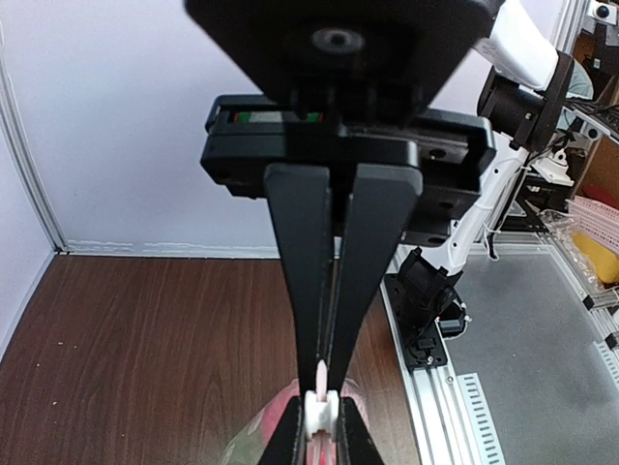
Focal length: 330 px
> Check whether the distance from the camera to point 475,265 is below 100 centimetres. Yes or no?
yes
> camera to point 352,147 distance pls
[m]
about 0.094 metres
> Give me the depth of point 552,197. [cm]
about 105.7 centimetres
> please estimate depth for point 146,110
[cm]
about 46.7 centimetres
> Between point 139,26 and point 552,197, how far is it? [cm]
about 139.9 centimetres
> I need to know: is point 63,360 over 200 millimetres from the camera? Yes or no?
yes
